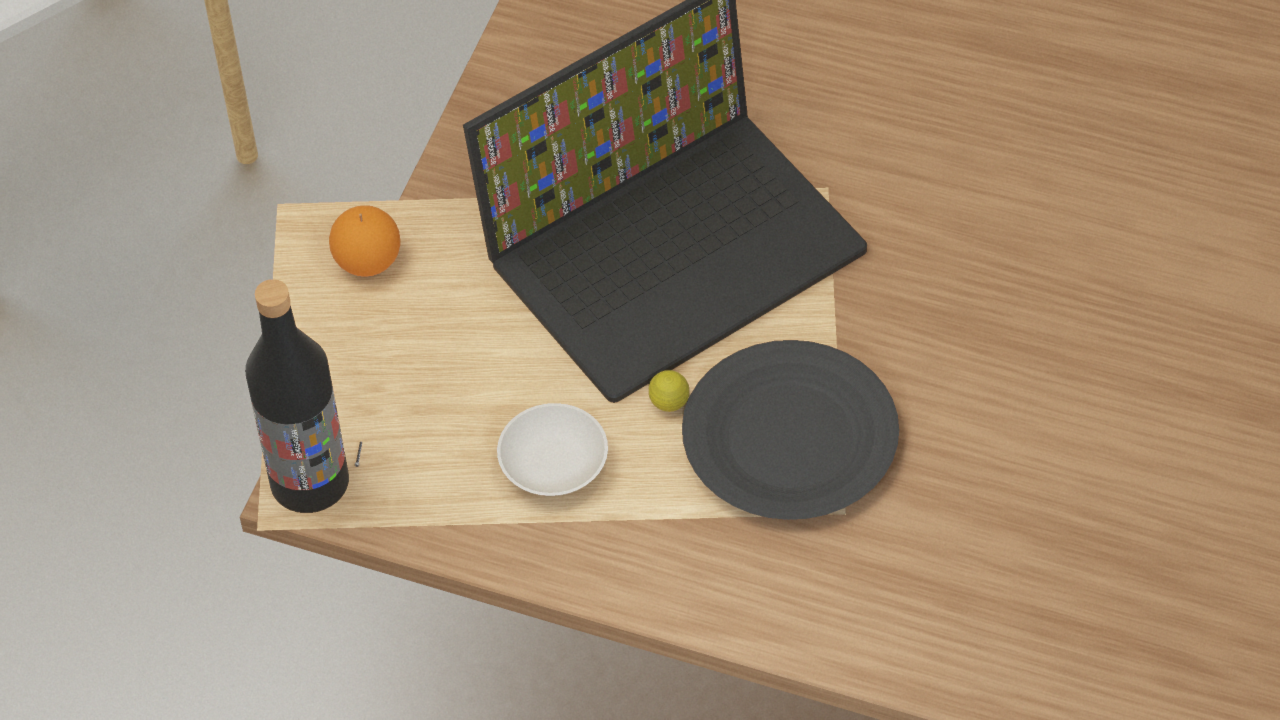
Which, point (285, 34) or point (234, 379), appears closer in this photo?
point (234, 379)

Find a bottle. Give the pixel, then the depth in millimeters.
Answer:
(295, 408), 3168 millimeters

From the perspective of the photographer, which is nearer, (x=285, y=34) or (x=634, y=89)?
(x=634, y=89)

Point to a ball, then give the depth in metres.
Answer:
[669,391], 3.333 metres

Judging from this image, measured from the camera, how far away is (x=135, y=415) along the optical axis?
425.3cm

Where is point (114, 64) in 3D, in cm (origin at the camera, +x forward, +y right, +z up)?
(457.8, -69.0, 38.8)

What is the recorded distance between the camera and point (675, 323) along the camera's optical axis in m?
3.409

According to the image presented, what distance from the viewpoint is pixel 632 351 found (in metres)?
3.391

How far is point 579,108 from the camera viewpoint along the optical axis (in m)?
3.393

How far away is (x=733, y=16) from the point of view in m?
3.447

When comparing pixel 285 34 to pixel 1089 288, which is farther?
pixel 285 34

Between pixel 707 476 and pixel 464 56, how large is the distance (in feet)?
4.580

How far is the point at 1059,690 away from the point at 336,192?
5.155 feet

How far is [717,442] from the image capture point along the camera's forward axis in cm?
333.0

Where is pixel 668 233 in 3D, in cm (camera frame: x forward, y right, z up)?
(347.2, 2.8, 12.6)

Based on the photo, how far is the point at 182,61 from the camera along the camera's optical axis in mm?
4577

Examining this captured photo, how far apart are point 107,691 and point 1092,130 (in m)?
1.330

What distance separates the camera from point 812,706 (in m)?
3.986

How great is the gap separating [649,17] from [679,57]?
0.749 feet
